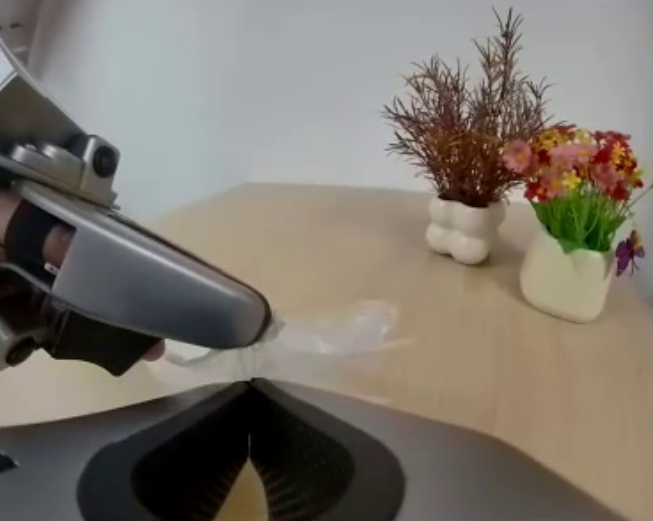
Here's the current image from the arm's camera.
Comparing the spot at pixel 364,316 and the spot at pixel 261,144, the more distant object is the spot at pixel 261,144.
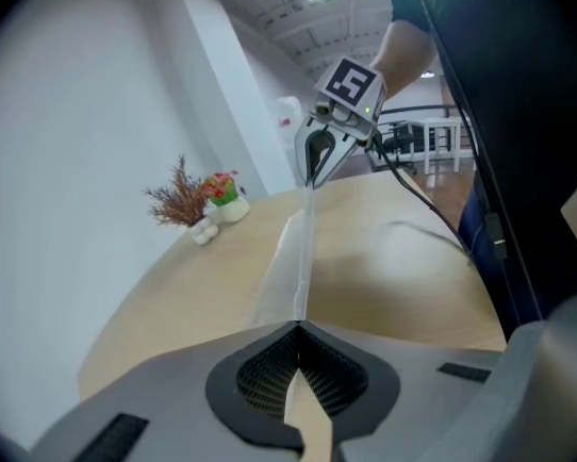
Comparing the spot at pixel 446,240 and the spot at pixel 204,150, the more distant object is the spot at pixel 204,150.
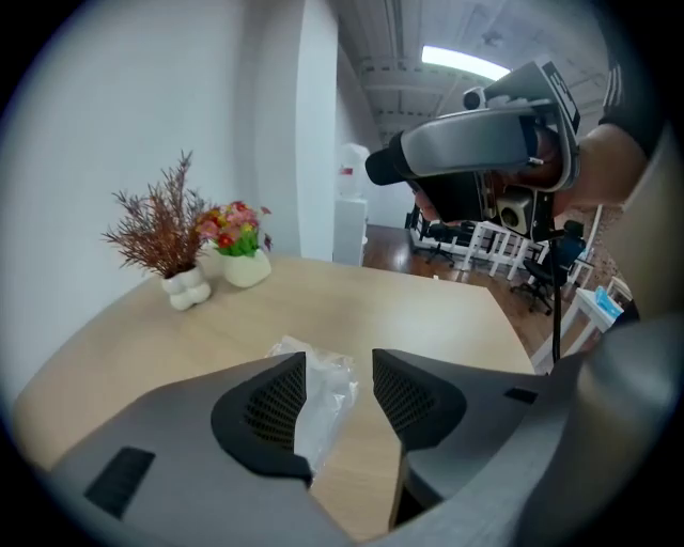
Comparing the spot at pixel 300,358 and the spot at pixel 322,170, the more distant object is the spot at pixel 322,170.
